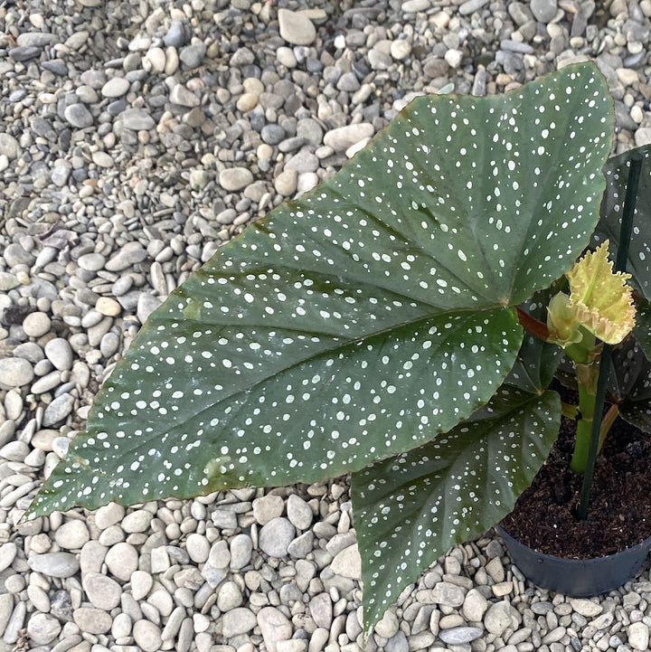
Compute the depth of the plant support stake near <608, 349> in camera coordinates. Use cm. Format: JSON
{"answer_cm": 54.6}
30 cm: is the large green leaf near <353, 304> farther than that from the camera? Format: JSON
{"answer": true}
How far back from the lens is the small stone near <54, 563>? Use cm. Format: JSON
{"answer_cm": 73.5}
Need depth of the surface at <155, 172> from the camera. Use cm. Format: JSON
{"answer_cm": 92.5}
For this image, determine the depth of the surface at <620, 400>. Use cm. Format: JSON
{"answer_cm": 64.2}
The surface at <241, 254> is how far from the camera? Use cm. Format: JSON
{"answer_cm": 54.7}
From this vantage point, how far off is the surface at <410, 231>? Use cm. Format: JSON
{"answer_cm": 55.9}
